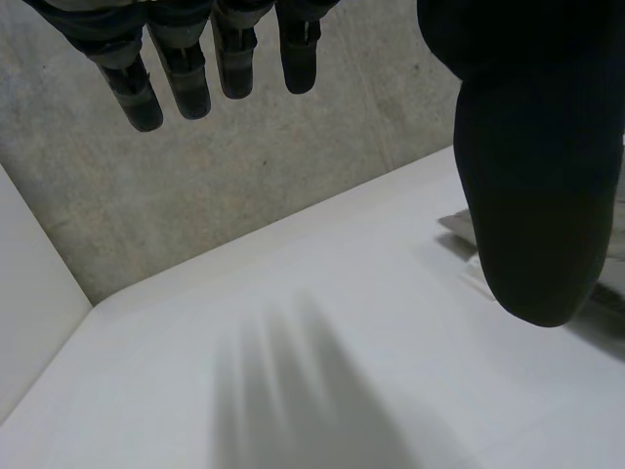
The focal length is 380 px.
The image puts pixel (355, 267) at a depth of 37.5 cm.
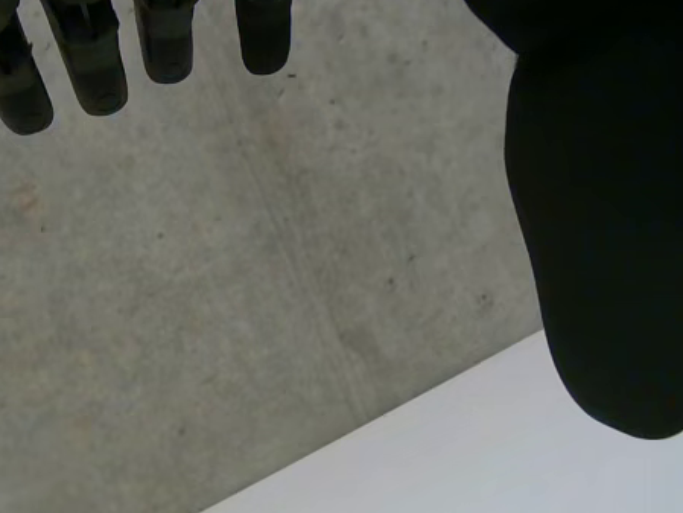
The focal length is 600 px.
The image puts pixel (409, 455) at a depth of 63.8 cm.
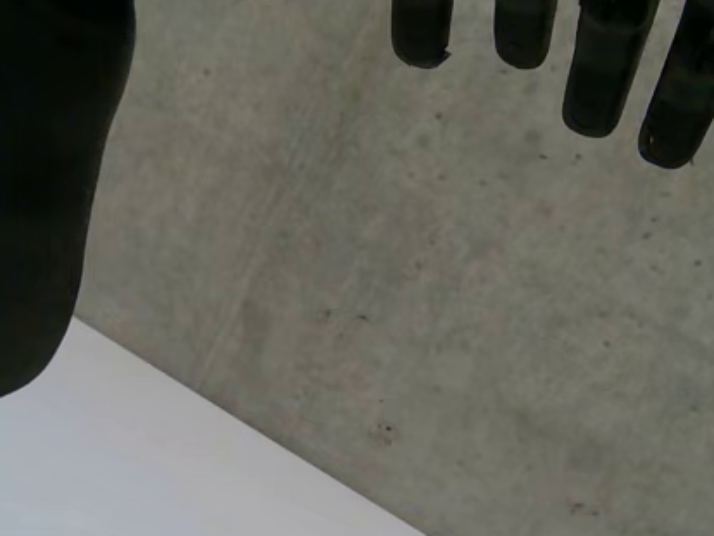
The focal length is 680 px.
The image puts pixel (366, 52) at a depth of 68.7 cm.
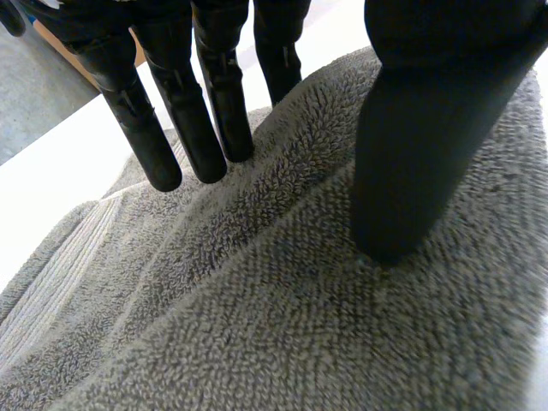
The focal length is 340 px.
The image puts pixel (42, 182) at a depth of 43.4 cm.
